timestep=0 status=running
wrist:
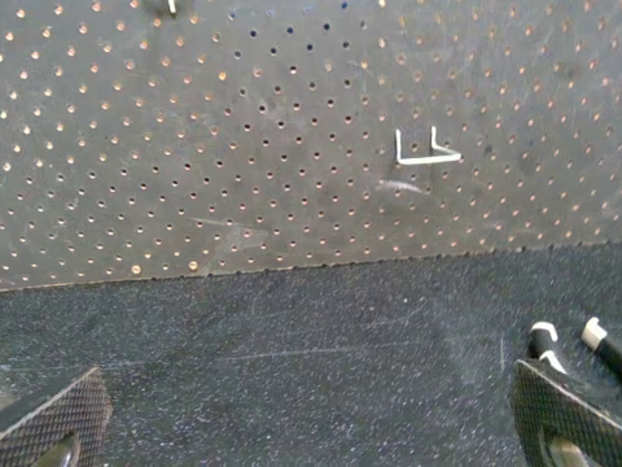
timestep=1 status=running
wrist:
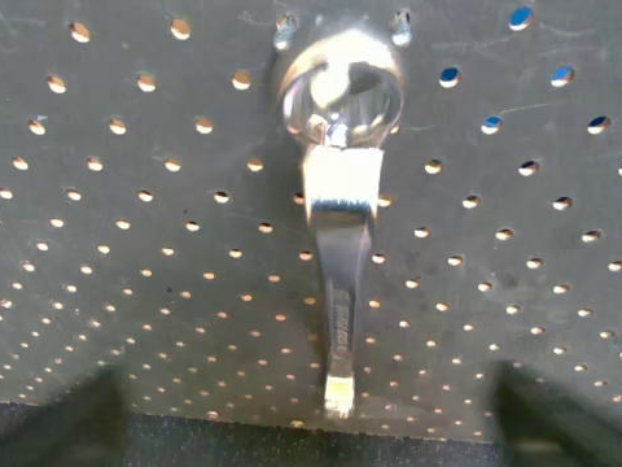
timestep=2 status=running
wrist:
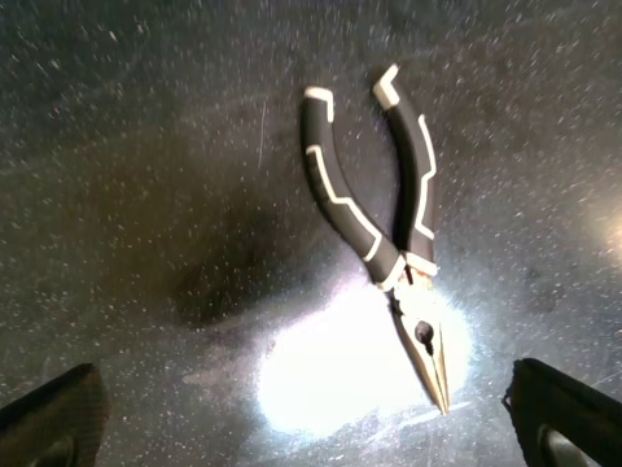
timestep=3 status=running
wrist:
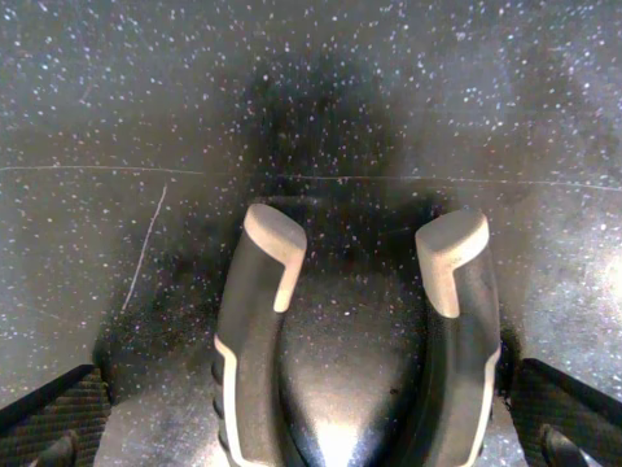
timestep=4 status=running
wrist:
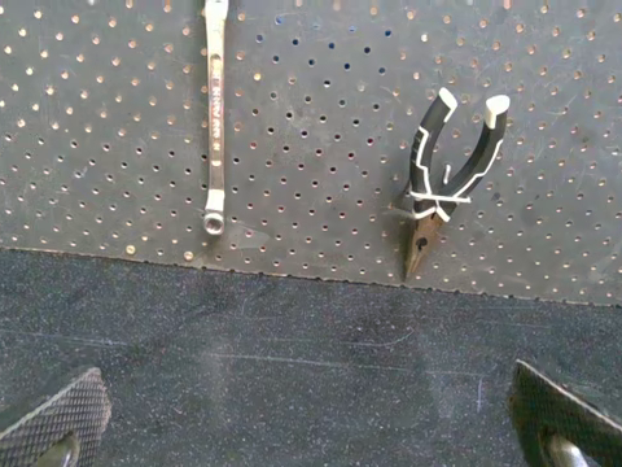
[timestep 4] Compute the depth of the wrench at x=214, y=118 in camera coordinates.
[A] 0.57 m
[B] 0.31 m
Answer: B
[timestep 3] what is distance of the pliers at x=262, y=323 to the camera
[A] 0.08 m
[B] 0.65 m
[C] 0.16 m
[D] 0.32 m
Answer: A
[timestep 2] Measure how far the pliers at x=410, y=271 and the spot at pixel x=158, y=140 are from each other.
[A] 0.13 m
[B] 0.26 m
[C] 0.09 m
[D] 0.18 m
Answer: A
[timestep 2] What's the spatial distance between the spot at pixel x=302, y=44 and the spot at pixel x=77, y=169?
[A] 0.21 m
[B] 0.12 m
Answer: B
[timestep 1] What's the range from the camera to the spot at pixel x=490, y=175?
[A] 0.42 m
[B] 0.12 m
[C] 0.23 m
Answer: B
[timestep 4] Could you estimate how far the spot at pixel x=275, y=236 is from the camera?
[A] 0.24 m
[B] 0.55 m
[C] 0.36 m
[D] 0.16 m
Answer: C
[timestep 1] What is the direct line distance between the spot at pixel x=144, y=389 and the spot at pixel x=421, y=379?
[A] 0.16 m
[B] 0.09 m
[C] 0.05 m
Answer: A
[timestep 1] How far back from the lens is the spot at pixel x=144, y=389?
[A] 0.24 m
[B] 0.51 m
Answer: A
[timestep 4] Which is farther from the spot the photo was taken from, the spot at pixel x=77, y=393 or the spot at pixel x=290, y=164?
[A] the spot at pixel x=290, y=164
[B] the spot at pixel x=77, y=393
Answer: A
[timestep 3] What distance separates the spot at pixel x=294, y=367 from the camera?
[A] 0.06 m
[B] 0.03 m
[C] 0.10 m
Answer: C
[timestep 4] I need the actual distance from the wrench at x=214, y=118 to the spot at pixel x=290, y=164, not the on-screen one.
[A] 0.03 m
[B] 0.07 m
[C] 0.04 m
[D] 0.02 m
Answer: B
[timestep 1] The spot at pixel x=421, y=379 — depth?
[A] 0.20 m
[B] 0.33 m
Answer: A
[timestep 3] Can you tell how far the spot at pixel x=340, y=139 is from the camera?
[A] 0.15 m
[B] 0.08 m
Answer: B
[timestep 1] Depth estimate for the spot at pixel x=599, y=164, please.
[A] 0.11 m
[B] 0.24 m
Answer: A
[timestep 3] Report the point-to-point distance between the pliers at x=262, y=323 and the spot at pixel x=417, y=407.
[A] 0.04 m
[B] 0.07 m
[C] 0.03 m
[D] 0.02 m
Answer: A
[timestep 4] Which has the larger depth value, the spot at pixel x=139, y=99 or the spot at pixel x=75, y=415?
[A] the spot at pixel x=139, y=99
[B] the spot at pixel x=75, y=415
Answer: A
